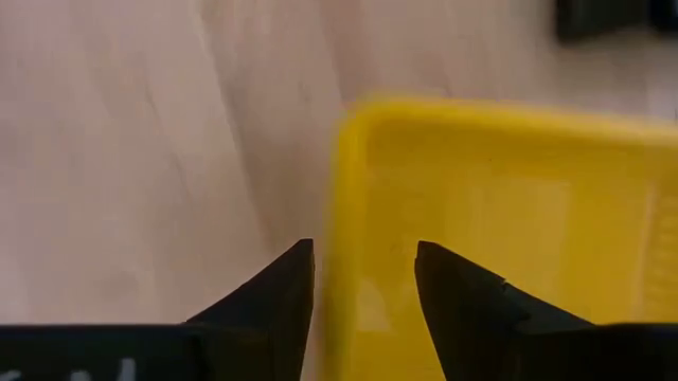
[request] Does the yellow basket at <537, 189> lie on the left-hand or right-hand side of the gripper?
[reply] right
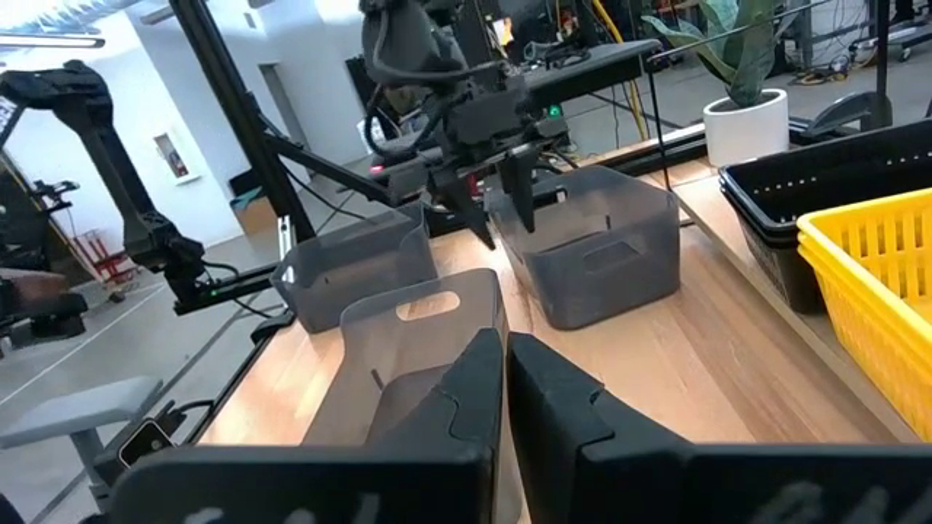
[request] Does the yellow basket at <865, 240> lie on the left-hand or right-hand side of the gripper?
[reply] right
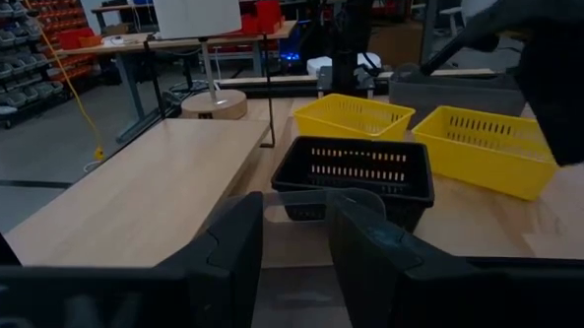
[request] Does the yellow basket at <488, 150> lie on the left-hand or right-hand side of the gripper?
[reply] right
